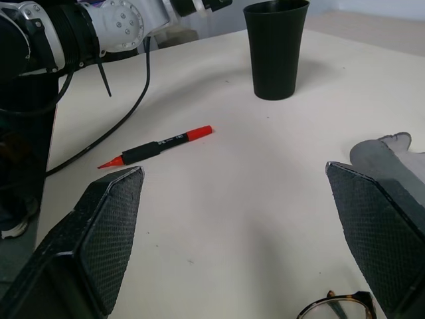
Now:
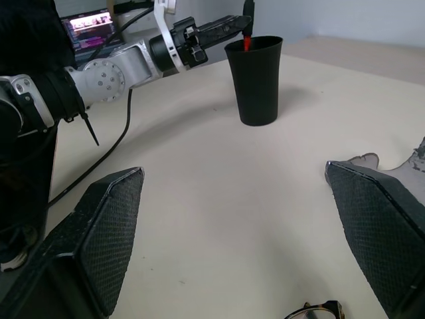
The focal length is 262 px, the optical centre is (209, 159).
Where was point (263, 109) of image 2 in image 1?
[280, 82]
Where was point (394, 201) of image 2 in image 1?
on the gripper
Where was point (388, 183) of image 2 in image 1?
on the gripper
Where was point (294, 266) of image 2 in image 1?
[314, 251]
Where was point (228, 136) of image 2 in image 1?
[241, 110]
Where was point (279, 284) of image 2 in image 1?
[297, 269]
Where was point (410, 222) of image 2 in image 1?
on the gripper
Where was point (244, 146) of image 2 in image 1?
[258, 121]
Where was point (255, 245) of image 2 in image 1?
[271, 226]
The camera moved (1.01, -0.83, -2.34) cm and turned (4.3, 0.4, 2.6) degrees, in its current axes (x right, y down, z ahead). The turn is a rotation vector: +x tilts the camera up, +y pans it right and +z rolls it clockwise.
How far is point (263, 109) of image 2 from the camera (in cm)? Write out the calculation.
Match in image 1: (280, 82)
Lens distortion: small
Without the rotation = (280, 82) rotated by (-4.3, -0.4, -2.6) degrees = (274, 100)
Disparity in x = 274 - 263 = 11 px
Pixels from centre = 274 - 209 = 65 px
Depth = (focal length · move right - pixels from centre · move ahead) / disparity = (262 · 1.01 - 65 · (-2.34)) / 11 = (264.62 - (-152.1)) / 11 = 416.72 / 11 = 37.9 cm
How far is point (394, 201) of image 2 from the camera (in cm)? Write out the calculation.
Match in image 1: it moves with the camera, so can't triangulate
Estimated depth ≈ 6.7 cm
